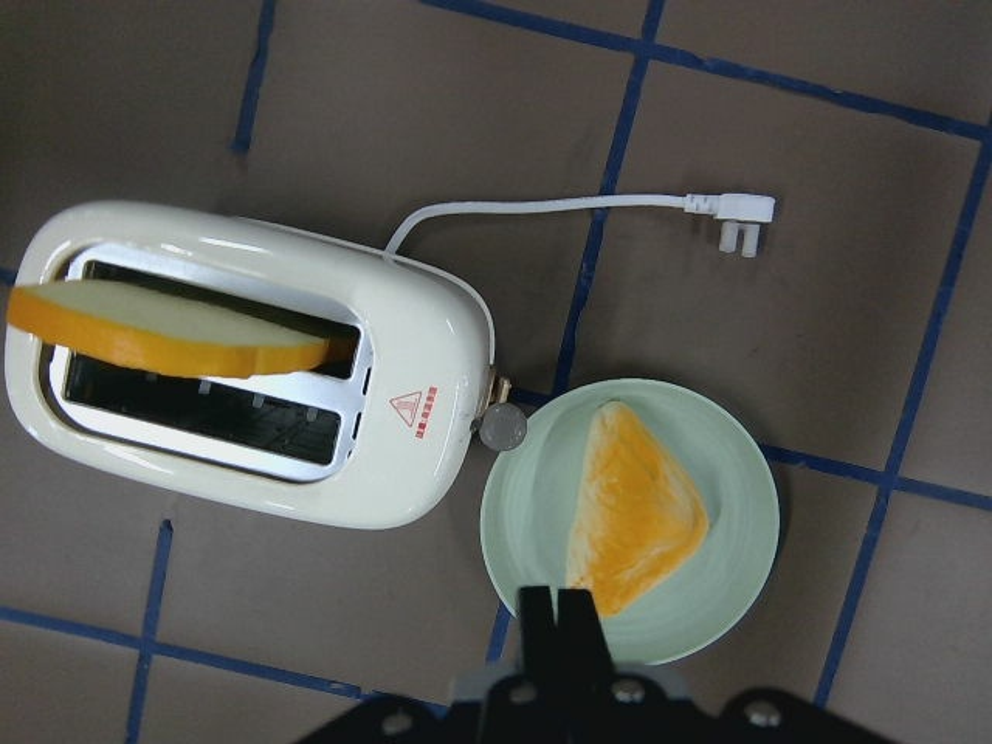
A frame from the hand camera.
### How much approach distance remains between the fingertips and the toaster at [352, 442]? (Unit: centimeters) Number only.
18.3

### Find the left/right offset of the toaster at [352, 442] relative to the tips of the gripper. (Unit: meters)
left by 0.082

